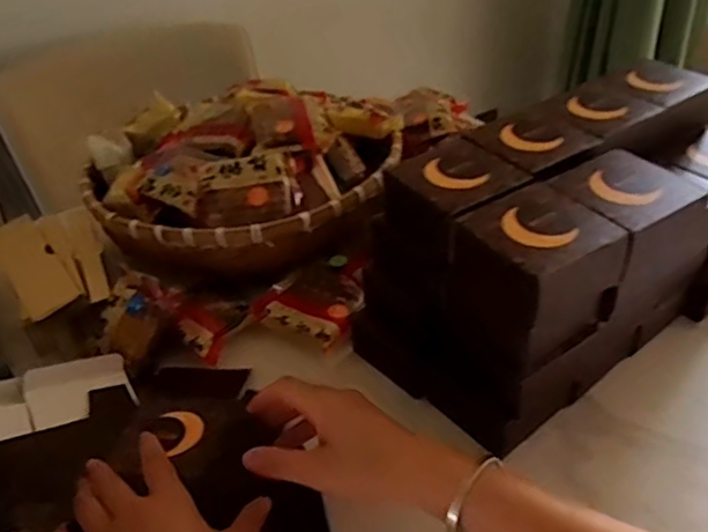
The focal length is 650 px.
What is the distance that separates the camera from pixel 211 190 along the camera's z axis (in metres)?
0.64

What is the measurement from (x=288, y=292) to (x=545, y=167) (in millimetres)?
277

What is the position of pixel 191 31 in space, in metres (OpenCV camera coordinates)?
(-0.280, -0.402, 1.123)

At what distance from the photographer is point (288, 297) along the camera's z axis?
646 millimetres

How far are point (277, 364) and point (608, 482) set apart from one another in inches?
11.56

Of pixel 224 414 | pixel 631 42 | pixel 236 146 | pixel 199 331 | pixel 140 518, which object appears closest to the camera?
pixel 140 518

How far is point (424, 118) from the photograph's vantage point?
84.4 cm

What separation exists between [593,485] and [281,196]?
1.208 ft

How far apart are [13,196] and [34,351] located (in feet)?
1.74

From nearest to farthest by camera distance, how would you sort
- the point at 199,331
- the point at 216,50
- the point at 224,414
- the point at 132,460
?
the point at 132,460 → the point at 224,414 → the point at 199,331 → the point at 216,50

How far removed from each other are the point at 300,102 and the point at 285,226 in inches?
5.94

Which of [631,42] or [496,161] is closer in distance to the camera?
[496,161]

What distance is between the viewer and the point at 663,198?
47.5 centimetres

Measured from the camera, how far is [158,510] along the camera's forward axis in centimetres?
42.8

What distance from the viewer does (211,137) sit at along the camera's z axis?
69.9cm

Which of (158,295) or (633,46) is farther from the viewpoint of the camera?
(633,46)

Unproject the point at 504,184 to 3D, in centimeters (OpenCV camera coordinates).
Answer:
(11.5, -6.2, 49.9)

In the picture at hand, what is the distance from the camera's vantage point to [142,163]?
0.68 metres

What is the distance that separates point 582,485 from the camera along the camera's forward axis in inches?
19.41

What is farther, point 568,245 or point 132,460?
point 132,460

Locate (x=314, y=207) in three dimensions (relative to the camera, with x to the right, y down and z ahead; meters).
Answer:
(-0.039, -0.058, 0.647)

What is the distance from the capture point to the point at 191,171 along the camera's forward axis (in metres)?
0.65

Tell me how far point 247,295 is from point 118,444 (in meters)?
0.20
